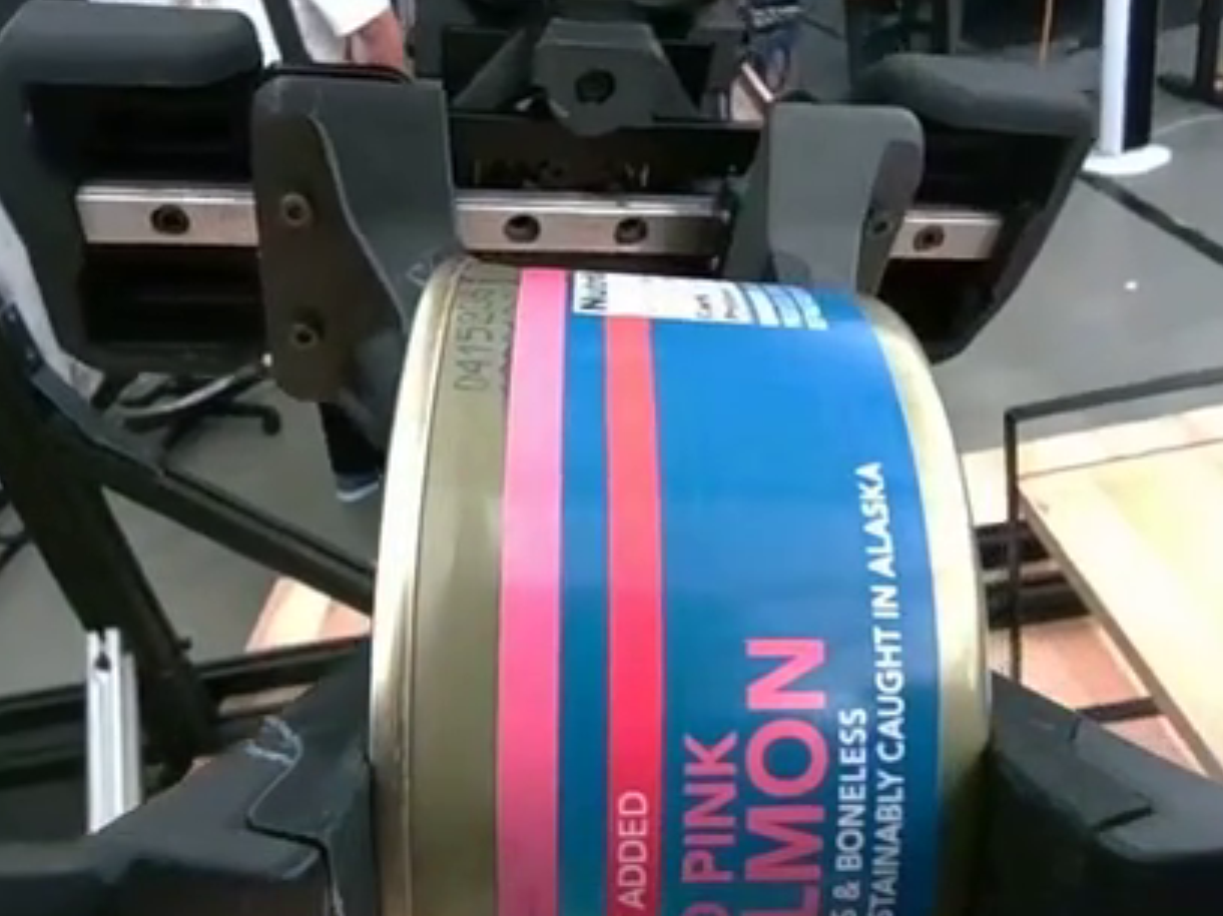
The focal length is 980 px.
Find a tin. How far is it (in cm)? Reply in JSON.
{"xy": [680, 701], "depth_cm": 7.1}
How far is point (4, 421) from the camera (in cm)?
49.5
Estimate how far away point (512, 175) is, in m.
0.17
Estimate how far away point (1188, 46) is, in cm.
407.0
